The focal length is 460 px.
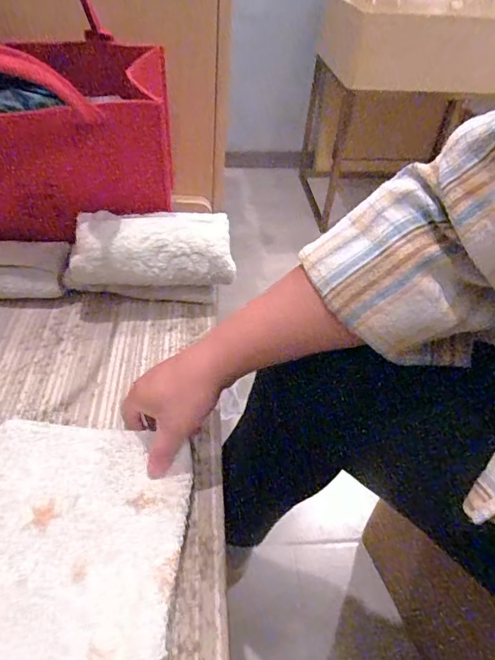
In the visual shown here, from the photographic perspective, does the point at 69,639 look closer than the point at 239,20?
Yes

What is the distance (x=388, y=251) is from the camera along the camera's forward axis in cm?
30.2

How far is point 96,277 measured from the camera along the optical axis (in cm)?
49.0

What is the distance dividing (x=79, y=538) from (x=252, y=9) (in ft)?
4.356

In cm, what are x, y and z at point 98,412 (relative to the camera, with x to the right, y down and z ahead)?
(-14.0, 7.7, 43.2)

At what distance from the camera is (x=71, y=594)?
0.308 m

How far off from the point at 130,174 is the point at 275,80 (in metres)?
1.176

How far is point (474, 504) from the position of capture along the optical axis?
0.974 feet

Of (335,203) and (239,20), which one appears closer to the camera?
(239,20)

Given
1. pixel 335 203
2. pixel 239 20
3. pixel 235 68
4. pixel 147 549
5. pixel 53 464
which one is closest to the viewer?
pixel 147 549

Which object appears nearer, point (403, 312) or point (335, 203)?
point (403, 312)

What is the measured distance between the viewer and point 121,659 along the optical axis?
0.936 feet

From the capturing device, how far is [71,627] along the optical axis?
0.296m

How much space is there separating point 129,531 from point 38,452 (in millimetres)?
103

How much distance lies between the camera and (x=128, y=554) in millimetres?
330

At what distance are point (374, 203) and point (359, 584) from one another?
635 millimetres

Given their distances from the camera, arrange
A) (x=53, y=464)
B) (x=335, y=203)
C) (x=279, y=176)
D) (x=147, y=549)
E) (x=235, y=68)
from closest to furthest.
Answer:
(x=147, y=549) → (x=53, y=464) → (x=235, y=68) → (x=335, y=203) → (x=279, y=176)

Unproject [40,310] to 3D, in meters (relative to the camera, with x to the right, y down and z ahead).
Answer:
(-0.240, -0.023, 0.524)

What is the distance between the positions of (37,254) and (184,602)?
40.1 cm

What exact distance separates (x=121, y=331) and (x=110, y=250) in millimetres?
92

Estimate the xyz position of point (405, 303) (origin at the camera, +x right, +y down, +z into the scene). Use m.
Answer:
(0.102, -0.018, 0.302)

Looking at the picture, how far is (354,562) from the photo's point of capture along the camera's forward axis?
763mm

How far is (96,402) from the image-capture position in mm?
441
